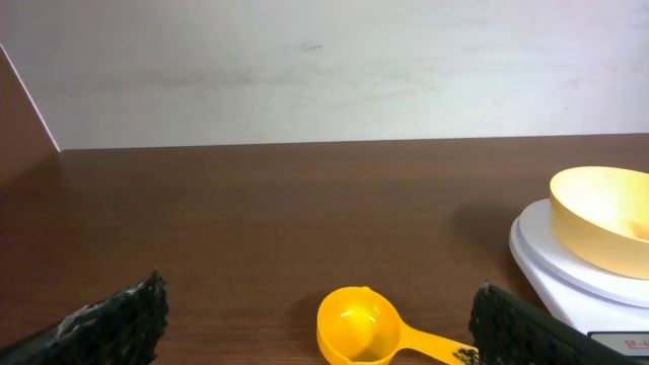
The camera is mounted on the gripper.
To make the centring error on the scale at <595, 299> worse, should the camera be rotated left or right? -> left
Should the camera swing left or right to bring the scale at <595, 299> toward the centre of the view? -> right
